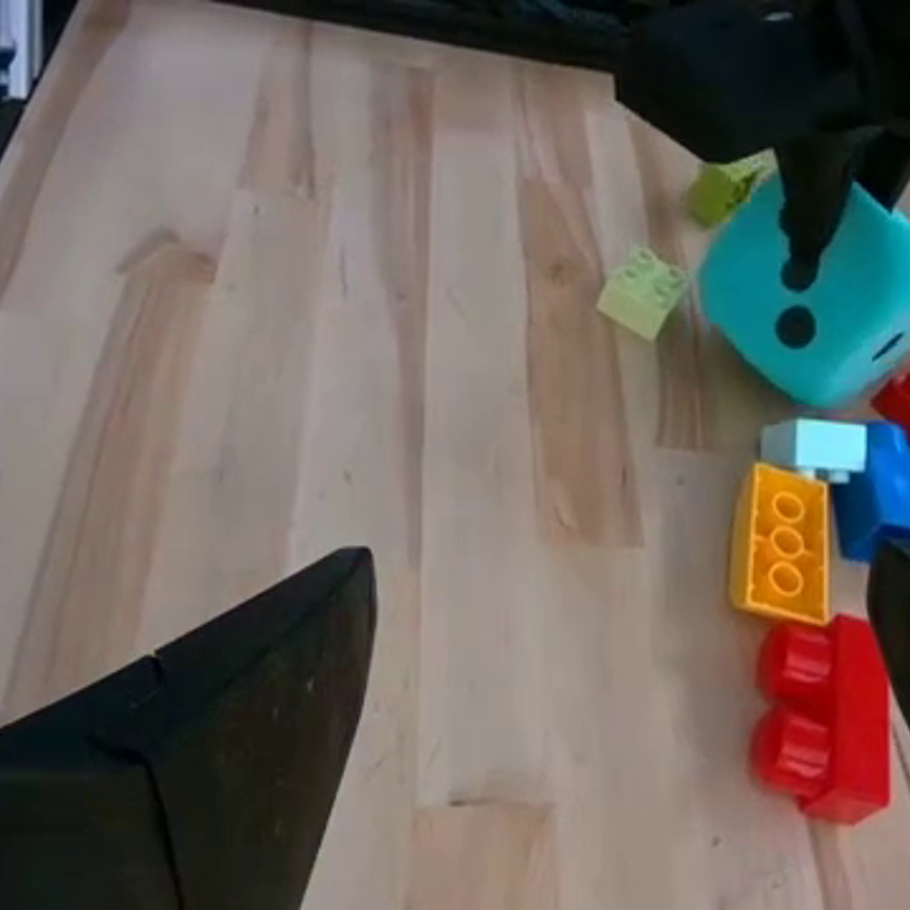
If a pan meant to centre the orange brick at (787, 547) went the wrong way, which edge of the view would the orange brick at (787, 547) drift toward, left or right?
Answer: right
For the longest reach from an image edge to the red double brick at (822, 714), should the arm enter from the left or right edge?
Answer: left
